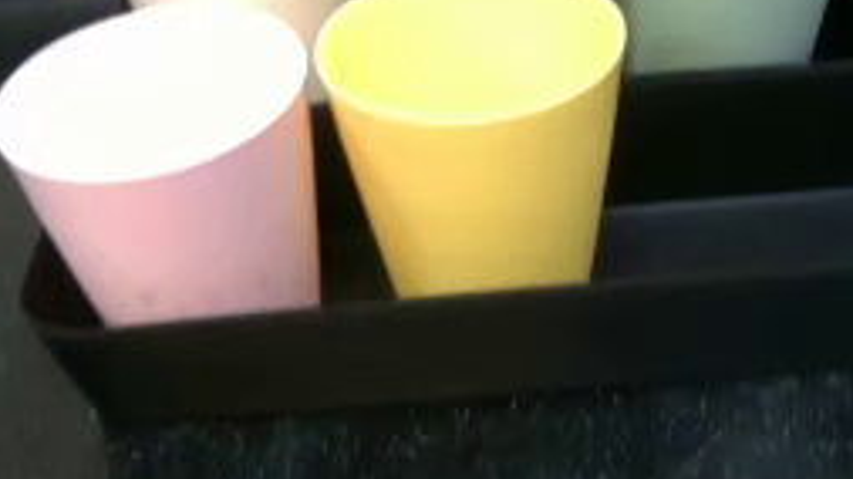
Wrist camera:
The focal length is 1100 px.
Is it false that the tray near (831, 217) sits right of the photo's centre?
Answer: No.
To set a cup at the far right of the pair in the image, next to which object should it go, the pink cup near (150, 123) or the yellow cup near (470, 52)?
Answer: The yellow cup.
